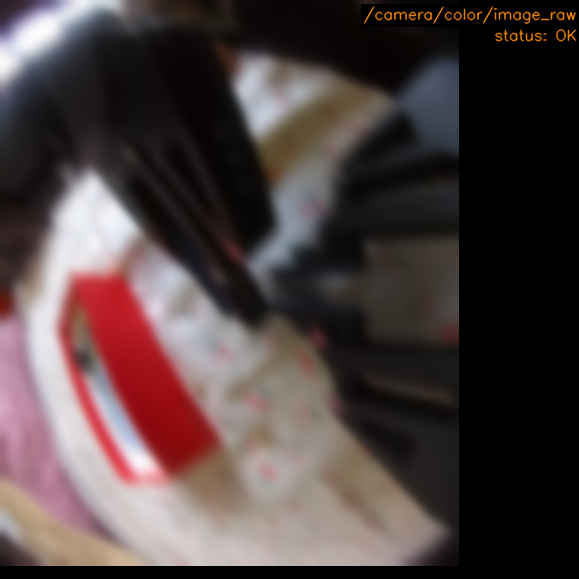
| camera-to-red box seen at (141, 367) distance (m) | 0.15 |
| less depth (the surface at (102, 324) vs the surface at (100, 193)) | surface at (102, 324) |
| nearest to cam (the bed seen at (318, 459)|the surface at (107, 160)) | surface at (107, 160) |
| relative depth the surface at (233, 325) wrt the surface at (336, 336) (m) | 0.07 |
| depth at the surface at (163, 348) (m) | 0.17 |
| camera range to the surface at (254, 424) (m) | 0.13 |
